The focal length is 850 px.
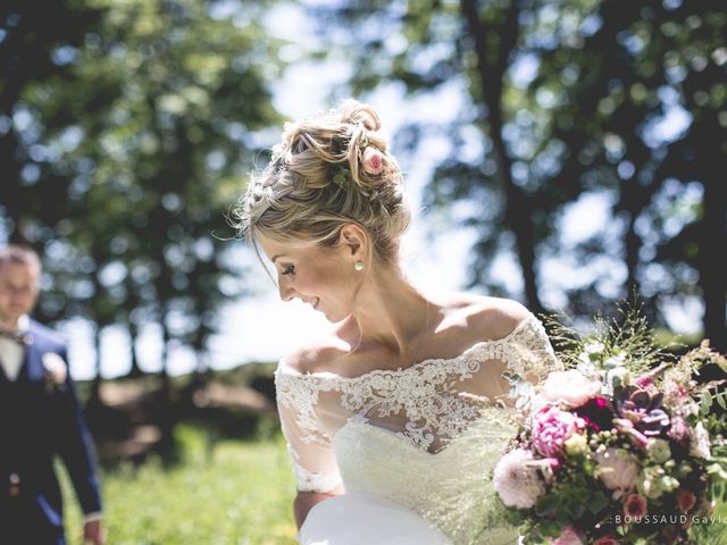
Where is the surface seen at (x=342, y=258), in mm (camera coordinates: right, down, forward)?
(-75, -50, 3031)

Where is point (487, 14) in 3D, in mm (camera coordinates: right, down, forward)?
(1693, -3518, 11617)

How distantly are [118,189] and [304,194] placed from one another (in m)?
17.2

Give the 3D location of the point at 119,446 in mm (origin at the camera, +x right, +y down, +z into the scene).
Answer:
(-5415, 3875, 18969)

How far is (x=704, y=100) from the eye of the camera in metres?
6.92

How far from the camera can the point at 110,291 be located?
71.2ft

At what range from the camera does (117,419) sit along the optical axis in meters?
20.7

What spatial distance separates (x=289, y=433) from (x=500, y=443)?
3.75 ft

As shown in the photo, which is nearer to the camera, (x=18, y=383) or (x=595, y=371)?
(x=595, y=371)

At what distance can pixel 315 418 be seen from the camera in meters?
3.26

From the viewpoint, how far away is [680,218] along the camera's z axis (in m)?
9.41

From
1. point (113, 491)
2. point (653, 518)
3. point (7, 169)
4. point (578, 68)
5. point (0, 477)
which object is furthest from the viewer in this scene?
point (7, 169)

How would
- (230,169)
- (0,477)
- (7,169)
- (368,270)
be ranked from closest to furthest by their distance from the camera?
(368,270) < (0,477) < (7,169) < (230,169)

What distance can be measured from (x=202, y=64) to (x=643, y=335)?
630 inches

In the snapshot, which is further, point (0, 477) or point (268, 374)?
point (268, 374)

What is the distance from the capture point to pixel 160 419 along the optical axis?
1792 cm

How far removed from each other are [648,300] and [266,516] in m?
4.33

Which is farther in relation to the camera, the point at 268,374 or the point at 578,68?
the point at 268,374

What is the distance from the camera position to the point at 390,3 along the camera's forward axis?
39.0 feet

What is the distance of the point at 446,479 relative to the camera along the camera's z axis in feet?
9.60

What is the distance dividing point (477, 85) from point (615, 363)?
10618 millimetres

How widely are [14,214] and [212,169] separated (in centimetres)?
532

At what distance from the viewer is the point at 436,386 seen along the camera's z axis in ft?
10.1
